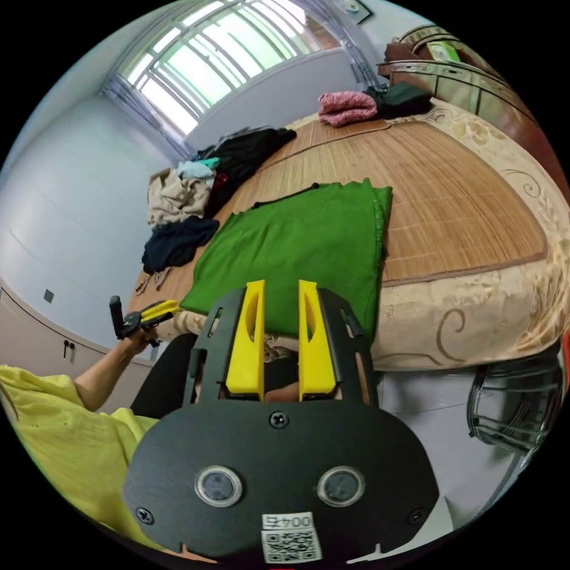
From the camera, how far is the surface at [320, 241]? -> 12.2 in.
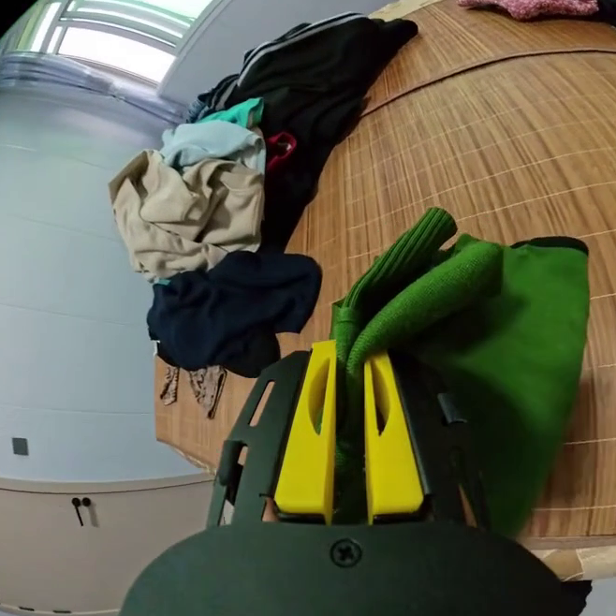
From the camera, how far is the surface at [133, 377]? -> 56.5 in.
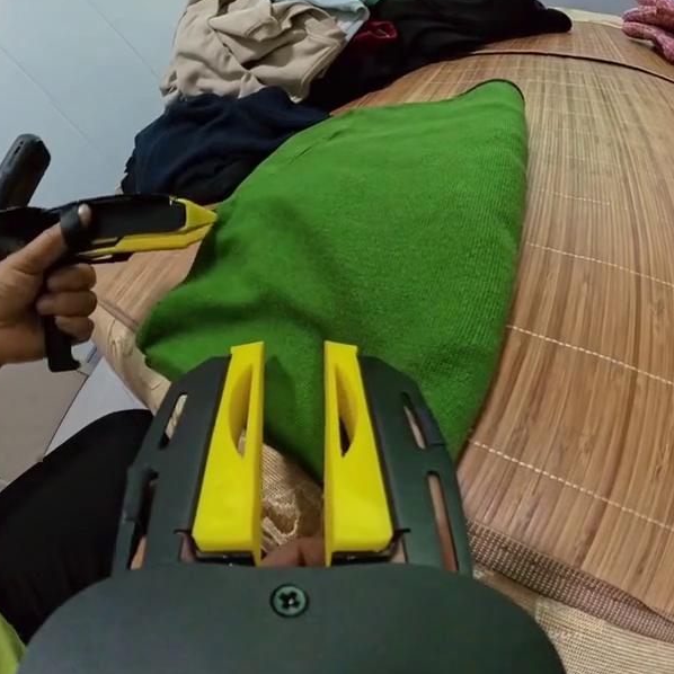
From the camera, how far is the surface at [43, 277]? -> 5.9 in.
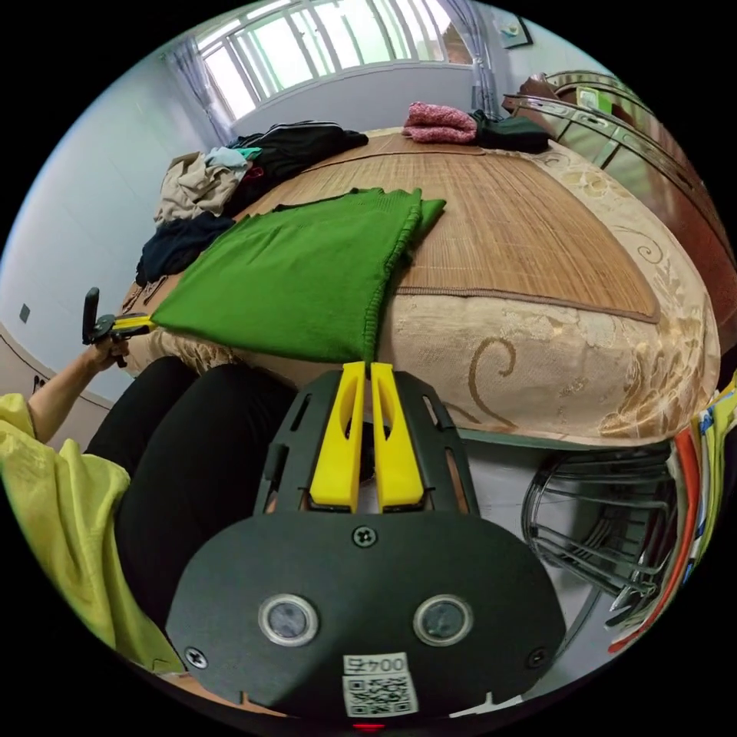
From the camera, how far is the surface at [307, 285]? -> 9.6 in.
